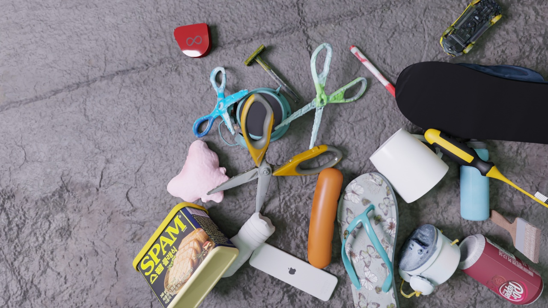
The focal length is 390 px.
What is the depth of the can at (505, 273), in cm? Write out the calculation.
Opposite edges: (459, 244), (539, 295)
Real size across the view: about 14.6 cm
Apparent size = sqrt((539 - 459)^2 + (295 - 244)^2) = 95 px
Depth = focal length * real size / apparent size = 390 * 14.6 / 95 = 59.9 cm
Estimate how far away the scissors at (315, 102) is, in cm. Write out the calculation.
Opposite edges: (324, 42), (276, 129)
Real size across the view: about 15.2 cm
Apparent size = sqrt((324 - 276)^2 + (129 - 42)^2) = 99 px
Depth = focal length * real size / apparent size = 390 * 15.2 / 99 = 59.9 cm
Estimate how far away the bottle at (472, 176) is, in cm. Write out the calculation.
Opposite edges: (473, 140), (475, 221)
Real size across the view: about 12.6 cm
Apparent size = sqrt((475 - 473)^2 + (221 - 140)^2) = 81 px
Depth = focal length * real size / apparent size = 390 * 12.6 / 81 = 60.7 cm
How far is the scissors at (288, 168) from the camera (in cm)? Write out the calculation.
Opposite edges: (270, 105), (208, 194)
Real size across the view: about 16.6 cm
Apparent size = sqrt((270 - 208)^2 + (194 - 105)^2) = 108 px
Depth = focal length * real size / apparent size = 390 * 16.6 / 108 = 59.9 cm
